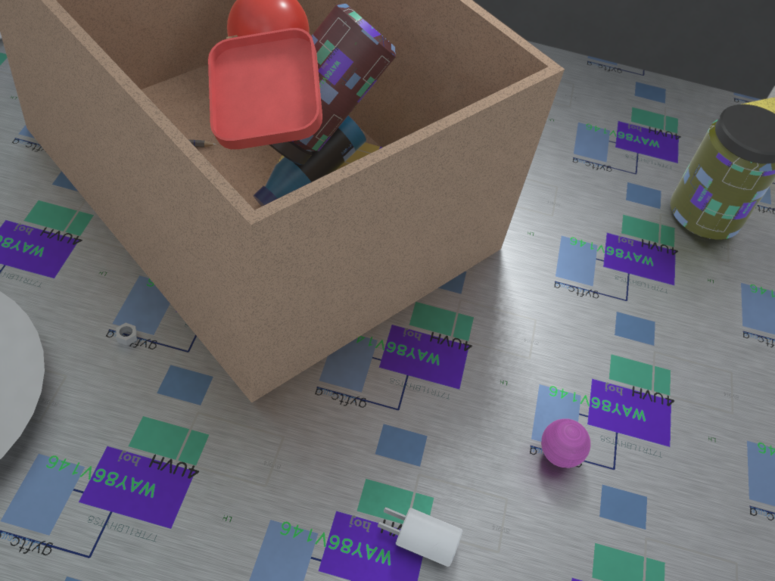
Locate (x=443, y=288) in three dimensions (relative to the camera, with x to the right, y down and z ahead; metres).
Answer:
(0.053, -0.002, 0.802)

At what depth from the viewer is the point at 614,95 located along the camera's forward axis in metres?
1.02

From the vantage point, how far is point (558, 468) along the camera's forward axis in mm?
698

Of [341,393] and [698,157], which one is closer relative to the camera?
[341,393]

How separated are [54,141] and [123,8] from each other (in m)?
0.15

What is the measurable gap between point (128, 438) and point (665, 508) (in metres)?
0.44

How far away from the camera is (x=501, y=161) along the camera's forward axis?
70.8 centimetres

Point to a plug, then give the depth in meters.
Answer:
(425, 535), 0.621 meters

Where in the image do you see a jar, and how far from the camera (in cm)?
[727, 173], 81.7 cm

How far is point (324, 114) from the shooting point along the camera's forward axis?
2.347 ft

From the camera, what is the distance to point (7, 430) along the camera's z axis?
0.64 m

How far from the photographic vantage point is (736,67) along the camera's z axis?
1.35 meters

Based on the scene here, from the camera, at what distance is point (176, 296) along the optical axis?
2.385ft

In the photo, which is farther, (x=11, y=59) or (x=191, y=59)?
(x=191, y=59)

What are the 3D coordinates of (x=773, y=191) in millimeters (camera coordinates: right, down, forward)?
(434, -111, 948)

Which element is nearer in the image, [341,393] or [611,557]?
[611,557]

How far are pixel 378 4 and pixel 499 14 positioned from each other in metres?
0.64

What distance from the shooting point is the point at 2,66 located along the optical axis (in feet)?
3.01

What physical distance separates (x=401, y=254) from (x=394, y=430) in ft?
0.48
